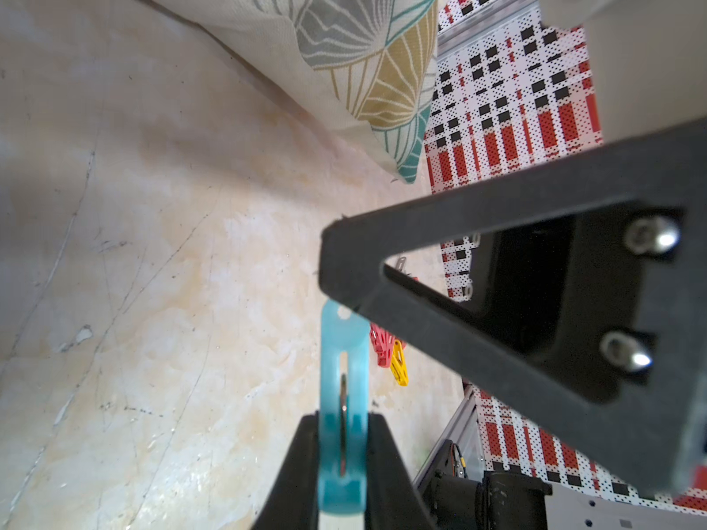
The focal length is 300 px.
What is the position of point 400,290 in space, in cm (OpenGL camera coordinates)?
(1.1, -0.5, -6.9)

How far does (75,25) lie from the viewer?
0.501 feet

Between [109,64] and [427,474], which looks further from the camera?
[427,474]

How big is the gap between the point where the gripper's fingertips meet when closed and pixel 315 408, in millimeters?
187

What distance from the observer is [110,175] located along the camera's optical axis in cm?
15.7

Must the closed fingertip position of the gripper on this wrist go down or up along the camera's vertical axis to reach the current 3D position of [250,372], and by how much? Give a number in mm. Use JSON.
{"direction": "down", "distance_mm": 24}

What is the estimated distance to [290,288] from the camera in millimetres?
261

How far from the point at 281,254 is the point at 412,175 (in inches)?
6.14

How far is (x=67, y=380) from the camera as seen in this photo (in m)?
0.132

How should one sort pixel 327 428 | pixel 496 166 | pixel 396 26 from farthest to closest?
1. pixel 496 166
2. pixel 396 26
3. pixel 327 428

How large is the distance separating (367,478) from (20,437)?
150mm

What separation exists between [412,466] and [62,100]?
47.5 cm

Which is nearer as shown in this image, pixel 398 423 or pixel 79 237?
pixel 79 237

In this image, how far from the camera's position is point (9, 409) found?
0.116 m

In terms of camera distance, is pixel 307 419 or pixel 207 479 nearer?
pixel 307 419

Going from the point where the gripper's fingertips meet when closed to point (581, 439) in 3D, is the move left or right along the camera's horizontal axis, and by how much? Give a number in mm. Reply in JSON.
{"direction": "right", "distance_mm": 49}

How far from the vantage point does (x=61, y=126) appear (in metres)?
0.142

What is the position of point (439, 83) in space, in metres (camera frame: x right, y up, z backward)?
(0.204, 0.408, -0.721)

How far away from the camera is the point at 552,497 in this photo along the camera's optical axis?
1.086ft

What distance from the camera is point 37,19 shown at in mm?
140

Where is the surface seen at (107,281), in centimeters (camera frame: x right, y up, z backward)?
(-12.9, -0.8, -15.0)

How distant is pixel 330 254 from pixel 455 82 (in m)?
0.785

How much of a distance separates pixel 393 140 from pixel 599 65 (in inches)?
7.10

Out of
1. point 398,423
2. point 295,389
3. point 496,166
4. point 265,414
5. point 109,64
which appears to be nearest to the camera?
point 109,64

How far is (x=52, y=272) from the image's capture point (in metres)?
0.132

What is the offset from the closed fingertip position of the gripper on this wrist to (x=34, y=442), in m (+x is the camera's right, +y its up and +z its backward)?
(-0.132, -0.021, -0.025)

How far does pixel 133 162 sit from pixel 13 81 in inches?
2.09
